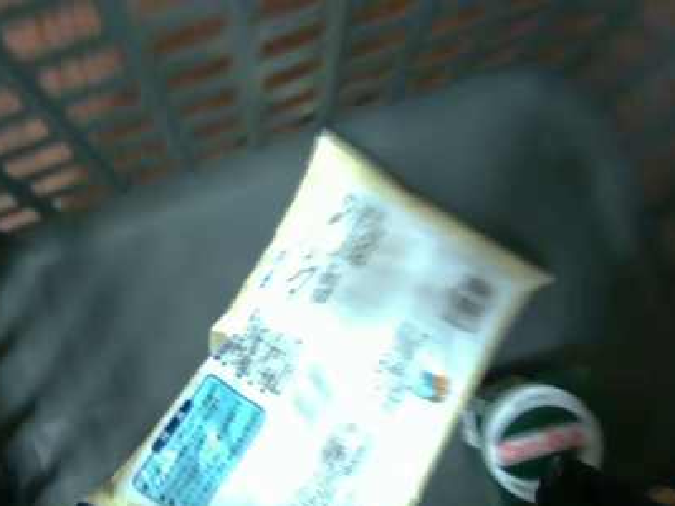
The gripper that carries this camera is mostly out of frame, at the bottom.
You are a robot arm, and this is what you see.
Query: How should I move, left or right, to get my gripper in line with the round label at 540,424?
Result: right
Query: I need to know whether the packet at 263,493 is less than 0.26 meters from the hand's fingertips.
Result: yes
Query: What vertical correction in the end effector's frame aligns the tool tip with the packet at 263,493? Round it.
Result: The gripper should go 11 centimeters down.
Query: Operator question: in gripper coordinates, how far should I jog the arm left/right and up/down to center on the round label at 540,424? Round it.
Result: Go 13 centimeters right and 10 centimeters down.
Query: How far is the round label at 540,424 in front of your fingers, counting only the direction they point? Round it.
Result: I'd say 14 centimeters.
